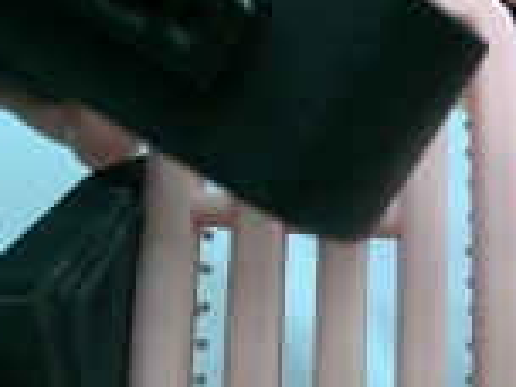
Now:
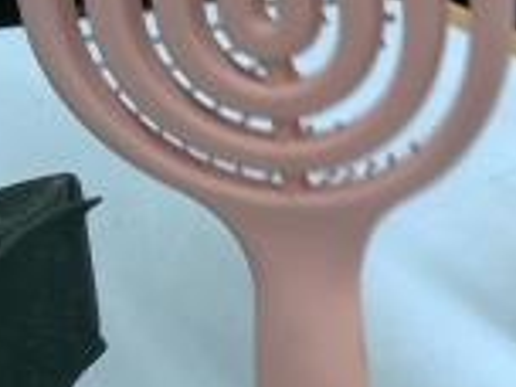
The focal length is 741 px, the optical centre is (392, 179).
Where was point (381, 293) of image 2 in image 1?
hidden
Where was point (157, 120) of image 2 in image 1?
moved
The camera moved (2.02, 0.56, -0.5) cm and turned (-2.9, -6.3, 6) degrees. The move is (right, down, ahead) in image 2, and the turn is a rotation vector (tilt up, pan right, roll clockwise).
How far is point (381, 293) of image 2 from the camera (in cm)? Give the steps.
Same point in image 1: hidden, so can't triangulate
Depth ~ 28.6 cm
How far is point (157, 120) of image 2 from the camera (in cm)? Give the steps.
Same point in image 1: it moved, so can't triangulate
Depth ~ 10.4 cm
